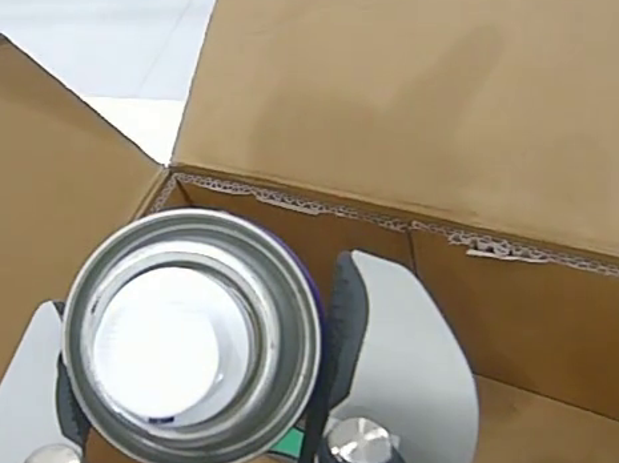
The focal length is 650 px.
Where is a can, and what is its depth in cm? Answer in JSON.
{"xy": [188, 319], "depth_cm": 9.1}
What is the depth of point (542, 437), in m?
0.388
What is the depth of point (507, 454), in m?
0.390
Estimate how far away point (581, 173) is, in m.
0.278
